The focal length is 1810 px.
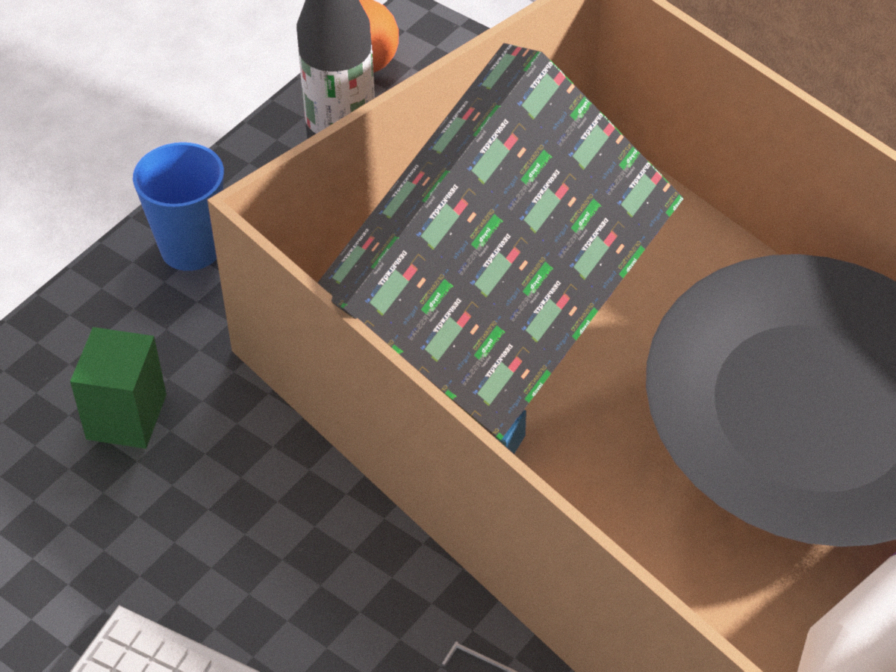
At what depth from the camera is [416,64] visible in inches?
64.39

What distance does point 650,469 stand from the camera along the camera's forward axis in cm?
134.0

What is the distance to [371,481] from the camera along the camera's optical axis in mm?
1340

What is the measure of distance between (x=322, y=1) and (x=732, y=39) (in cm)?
71.1

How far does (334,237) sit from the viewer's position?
1.41 m

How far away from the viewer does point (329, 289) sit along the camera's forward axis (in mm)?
1240

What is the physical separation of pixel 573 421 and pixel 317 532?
0.21 metres

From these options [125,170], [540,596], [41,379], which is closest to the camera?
[540,596]

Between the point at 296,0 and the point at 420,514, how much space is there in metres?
1.74

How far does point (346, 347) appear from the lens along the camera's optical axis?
1240mm

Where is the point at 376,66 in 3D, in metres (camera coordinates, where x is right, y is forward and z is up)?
(-0.063, 1.601, 0.239)

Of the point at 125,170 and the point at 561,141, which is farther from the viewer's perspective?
the point at 125,170

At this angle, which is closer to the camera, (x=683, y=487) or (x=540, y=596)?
(x=540, y=596)

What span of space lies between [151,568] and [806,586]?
0.47 metres

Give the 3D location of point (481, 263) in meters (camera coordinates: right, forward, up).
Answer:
(0.024, 1.254, 0.051)

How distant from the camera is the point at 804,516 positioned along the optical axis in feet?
4.03

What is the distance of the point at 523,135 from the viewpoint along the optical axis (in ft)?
4.08
